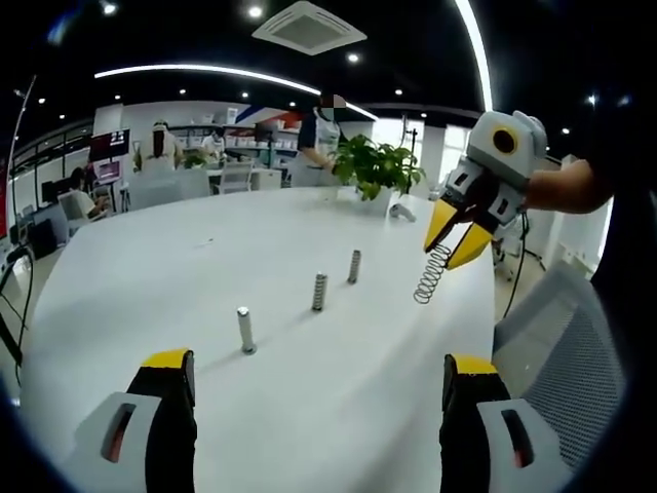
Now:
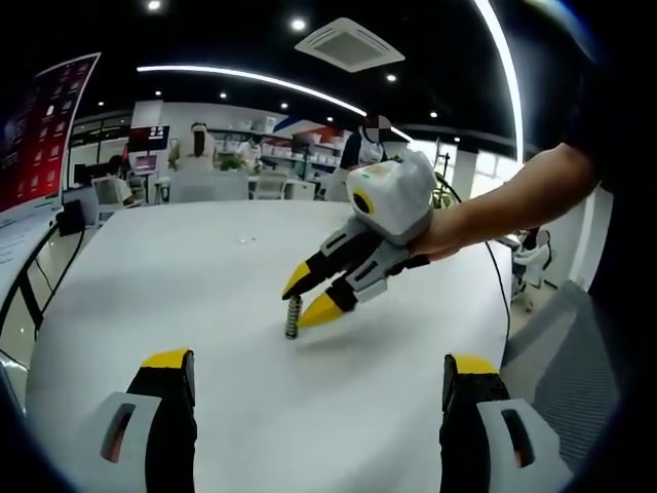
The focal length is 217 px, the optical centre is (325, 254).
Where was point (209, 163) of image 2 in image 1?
[170, 162]
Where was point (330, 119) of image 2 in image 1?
[292, 104]
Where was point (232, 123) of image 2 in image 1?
[194, 119]
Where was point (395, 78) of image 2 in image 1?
[357, 58]
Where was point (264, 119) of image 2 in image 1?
[225, 111]
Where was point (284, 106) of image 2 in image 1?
[245, 95]
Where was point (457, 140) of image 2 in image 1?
[424, 116]
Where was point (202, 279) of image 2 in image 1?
[157, 295]
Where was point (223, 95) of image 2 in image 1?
[182, 91]
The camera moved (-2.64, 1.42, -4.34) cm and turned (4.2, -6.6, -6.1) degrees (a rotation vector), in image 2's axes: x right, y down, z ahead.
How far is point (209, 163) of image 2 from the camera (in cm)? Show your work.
Match in image 1: (170, 162)
Lens distortion: too large to triangulate
Estimated depth ≈ 185.4 cm
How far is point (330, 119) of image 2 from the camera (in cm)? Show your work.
Match in image 1: (292, 104)
Lens distortion: too large to triangulate
Estimated depth ≈ 485.6 cm
